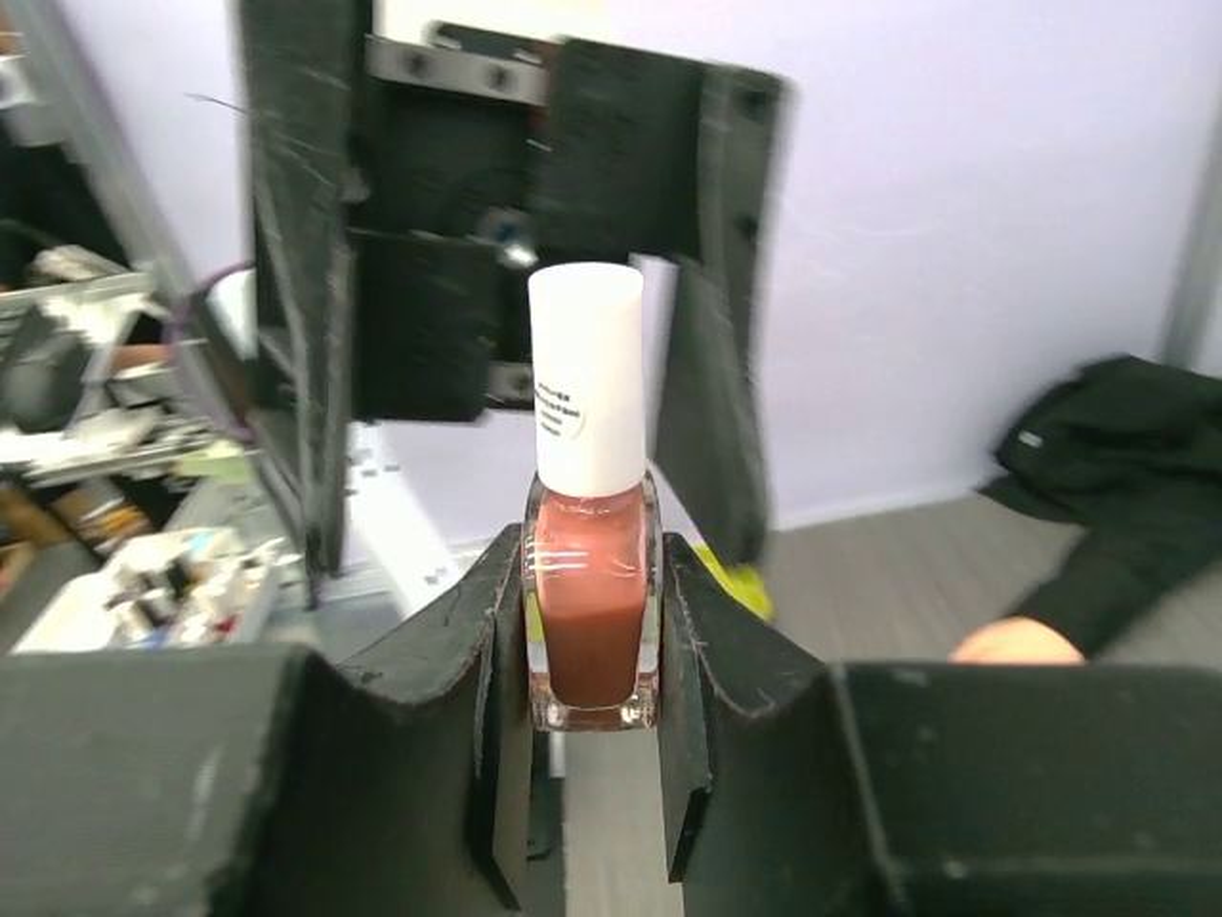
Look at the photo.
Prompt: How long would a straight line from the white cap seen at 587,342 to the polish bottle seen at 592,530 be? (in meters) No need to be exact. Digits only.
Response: 0.03

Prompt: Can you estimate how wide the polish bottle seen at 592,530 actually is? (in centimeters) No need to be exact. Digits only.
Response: 2

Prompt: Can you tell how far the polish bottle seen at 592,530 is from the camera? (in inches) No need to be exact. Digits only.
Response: 4

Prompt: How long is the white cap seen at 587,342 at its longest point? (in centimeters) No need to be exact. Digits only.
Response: 3

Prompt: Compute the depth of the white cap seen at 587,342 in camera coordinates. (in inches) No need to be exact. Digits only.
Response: 4

